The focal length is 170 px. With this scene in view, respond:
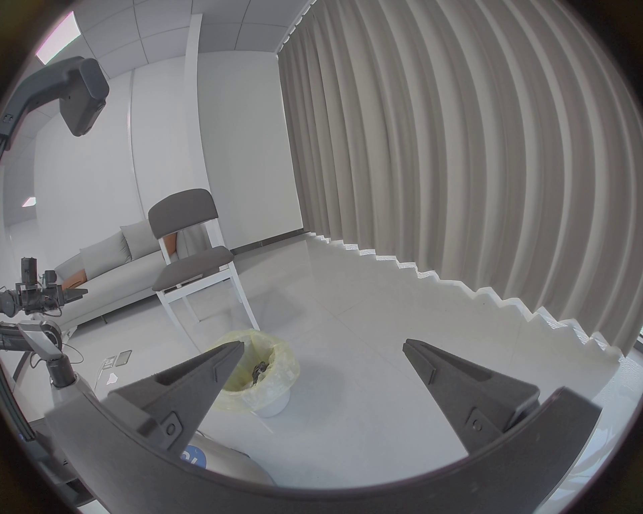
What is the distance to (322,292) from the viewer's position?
1184 millimetres

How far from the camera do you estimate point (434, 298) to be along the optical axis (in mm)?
966

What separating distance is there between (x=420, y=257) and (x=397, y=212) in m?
0.310

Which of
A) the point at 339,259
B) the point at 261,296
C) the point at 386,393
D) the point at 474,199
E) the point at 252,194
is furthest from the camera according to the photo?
the point at 252,194

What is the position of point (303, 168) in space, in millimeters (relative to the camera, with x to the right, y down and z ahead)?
(-177, -904, 1646)

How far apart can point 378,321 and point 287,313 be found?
1.712 feet

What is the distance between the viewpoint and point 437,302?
924 millimetres

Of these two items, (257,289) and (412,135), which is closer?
(412,135)

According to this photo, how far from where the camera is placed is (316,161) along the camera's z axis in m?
1.478

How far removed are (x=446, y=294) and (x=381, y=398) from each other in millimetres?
802

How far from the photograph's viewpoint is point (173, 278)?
56.7cm

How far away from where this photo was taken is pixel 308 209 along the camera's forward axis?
71.30 inches

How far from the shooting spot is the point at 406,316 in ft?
2.839

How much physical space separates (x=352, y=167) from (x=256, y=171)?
1529 mm

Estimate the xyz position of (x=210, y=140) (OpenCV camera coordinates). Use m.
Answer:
(-1.353, -1.434, 1.645)

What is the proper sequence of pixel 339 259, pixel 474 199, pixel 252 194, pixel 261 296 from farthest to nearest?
1. pixel 252 194
2. pixel 339 259
3. pixel 261 296
4. pixel 474 199

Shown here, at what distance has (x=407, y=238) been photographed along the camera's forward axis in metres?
1.051

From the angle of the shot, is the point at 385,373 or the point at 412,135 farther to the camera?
the point at 412,135

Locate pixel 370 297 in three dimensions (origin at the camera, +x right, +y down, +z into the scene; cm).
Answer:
(31.6, 25.7, 108.0)

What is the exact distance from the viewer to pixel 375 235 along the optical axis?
1.229 m

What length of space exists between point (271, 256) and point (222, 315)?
1086 mm

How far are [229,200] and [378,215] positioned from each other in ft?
6.003

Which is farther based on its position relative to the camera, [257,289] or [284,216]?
[284,216]
